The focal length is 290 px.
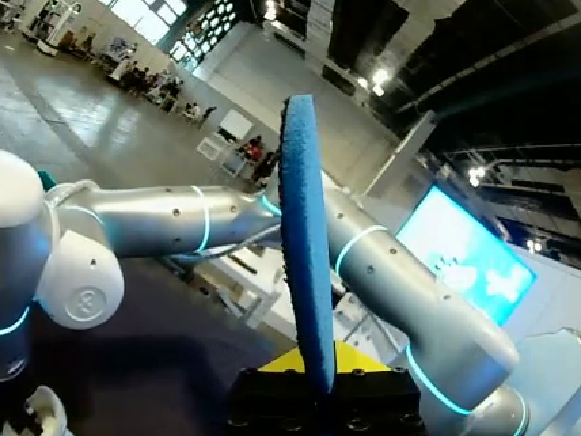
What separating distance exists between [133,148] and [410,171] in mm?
7185

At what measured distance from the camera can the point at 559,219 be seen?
15.892 ft

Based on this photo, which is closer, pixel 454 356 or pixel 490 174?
pixel 454 356

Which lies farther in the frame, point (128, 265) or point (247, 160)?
point (247, 160)

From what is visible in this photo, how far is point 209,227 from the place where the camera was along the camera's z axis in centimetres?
39.7

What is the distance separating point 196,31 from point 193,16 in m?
0.54

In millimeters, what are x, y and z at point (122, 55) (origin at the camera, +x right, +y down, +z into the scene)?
(-4781, -4473, 6007)

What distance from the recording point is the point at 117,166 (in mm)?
3317

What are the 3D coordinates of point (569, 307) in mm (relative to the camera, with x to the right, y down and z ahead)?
(2464, 788, 1552)

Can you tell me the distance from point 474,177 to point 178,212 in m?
8.77

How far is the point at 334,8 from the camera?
5.36m

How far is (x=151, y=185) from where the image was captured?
3.64 m

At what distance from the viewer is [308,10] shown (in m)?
6.04

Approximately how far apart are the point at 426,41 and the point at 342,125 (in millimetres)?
3844

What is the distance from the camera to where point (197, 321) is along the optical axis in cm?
83.8

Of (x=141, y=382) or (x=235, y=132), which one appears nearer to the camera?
(x=141, y=382)

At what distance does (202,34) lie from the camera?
301.87 inches

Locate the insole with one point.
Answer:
(304, 251)
